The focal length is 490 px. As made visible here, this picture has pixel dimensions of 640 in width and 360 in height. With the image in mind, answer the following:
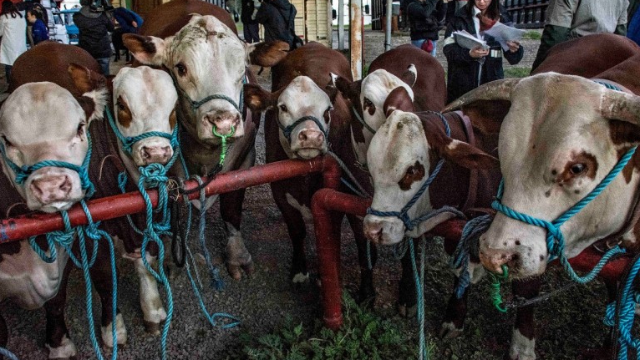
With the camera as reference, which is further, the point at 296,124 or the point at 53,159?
the point at 296,124

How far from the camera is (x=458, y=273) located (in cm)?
271

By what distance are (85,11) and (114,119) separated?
23.5 ft

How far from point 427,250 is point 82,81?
2.99m

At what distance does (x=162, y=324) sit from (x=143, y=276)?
0.38 metres

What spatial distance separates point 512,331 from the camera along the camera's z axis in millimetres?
3108

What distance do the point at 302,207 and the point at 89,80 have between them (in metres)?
1.77

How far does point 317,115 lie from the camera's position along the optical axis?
3560 mm

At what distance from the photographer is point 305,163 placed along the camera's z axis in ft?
9.77

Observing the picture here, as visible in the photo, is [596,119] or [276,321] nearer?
[596,119]

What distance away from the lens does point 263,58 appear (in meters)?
3.86

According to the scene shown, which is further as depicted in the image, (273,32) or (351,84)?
(273,32)

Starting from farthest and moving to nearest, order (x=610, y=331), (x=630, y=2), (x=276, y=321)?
(x=630, y=2), (x=276, y=321), (x=610, y=331)

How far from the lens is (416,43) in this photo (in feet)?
32.9

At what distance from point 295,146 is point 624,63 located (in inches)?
75.6

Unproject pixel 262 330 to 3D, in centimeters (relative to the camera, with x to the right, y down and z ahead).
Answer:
(-40, 105, 340)

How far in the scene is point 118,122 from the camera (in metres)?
3.01

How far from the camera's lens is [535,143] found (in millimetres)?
1831

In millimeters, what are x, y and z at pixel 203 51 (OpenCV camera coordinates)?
(-797, -880, 3311)

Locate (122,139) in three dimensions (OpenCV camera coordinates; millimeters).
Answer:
(-1208, -251, 2964)

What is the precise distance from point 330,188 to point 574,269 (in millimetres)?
1419

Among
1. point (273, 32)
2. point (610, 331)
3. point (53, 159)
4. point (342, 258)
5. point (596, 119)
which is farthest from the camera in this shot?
point (273, 32)

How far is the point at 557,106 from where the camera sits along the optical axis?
71.8 inches
